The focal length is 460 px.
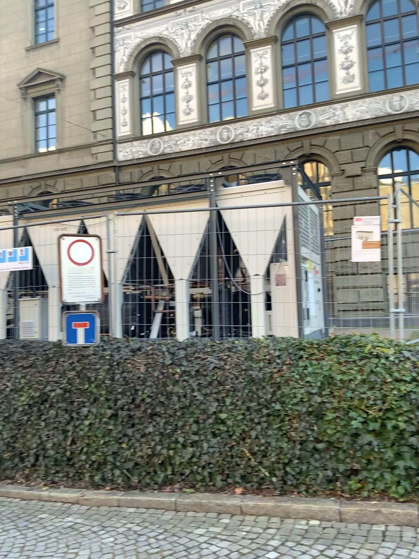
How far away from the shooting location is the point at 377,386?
3.92 m

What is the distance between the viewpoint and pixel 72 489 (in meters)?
4.74

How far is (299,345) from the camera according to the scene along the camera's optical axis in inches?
175

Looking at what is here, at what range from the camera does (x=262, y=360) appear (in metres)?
4.43

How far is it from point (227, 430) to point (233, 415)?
0.16 meters

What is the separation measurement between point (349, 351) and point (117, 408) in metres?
2.42

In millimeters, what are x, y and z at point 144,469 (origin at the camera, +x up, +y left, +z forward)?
(-1970, 649, 4660)

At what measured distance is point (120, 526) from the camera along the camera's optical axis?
12.7 feet

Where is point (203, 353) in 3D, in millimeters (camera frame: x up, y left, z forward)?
(-816, 57, 4711)

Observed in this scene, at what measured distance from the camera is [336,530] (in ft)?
11.5

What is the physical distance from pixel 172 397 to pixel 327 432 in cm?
153

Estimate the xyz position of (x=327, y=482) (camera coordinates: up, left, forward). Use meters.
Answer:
(-1.80, -1.02, 3.99)

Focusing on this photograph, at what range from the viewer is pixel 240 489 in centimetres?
427

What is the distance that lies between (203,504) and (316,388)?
4.73ft

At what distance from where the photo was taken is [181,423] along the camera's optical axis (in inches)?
179

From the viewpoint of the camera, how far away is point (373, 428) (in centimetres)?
385
